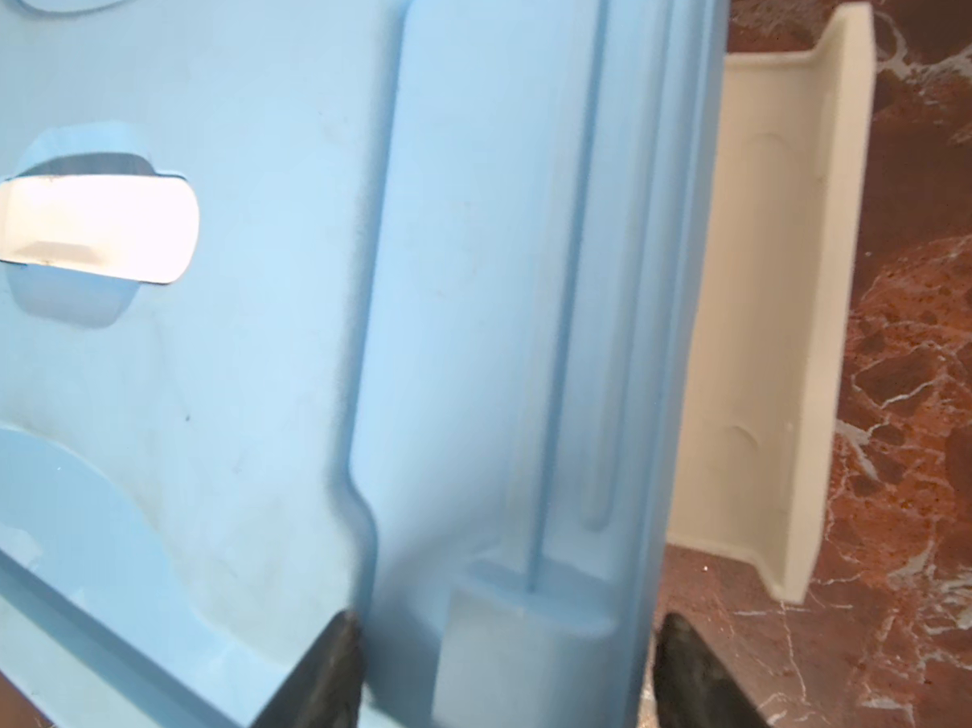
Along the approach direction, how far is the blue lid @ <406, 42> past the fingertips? I'd say 0.051 m.
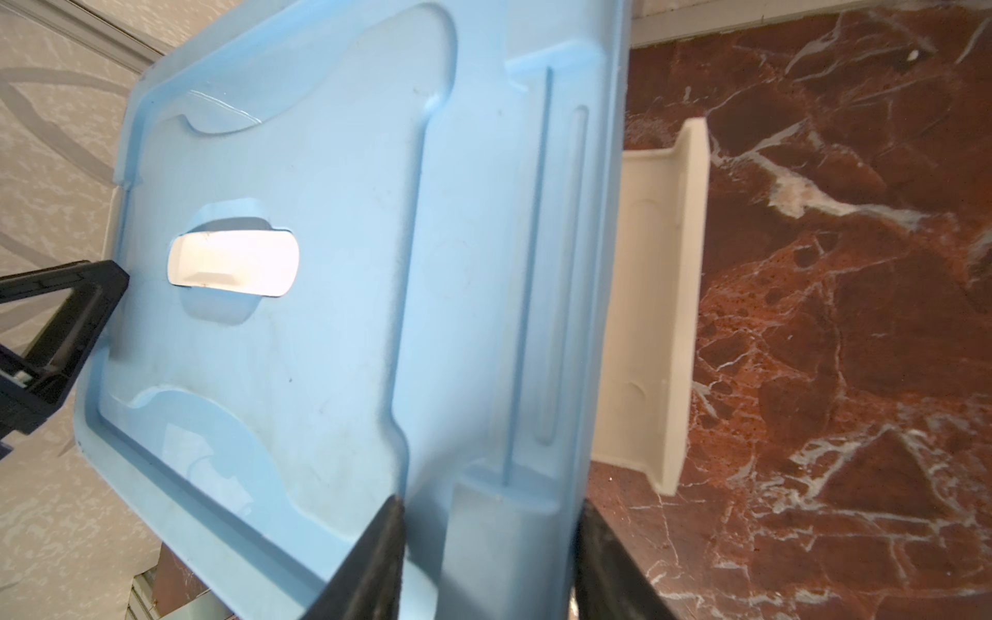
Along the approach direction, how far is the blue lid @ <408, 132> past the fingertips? I'd say 0.061 m.
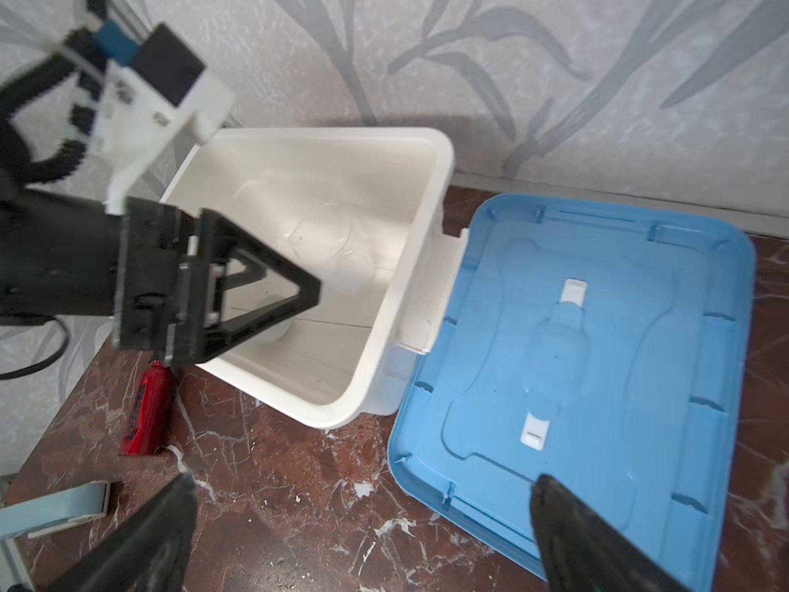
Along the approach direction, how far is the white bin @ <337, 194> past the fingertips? I'd say 0.323 m.
